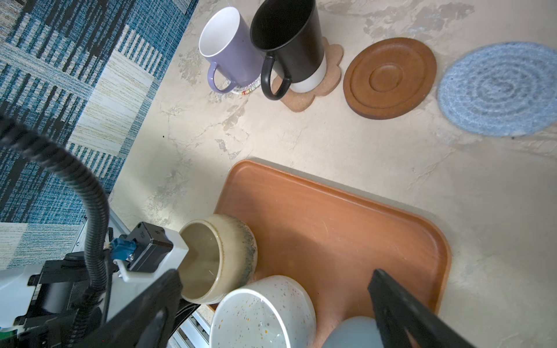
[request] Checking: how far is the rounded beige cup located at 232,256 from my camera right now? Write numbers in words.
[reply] Twenty-two centimetres.
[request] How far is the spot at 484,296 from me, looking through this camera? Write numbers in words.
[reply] Eighteen centimetres.
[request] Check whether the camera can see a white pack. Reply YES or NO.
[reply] NO.
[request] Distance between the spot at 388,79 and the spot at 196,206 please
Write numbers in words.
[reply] Thirty-seven centimetres.
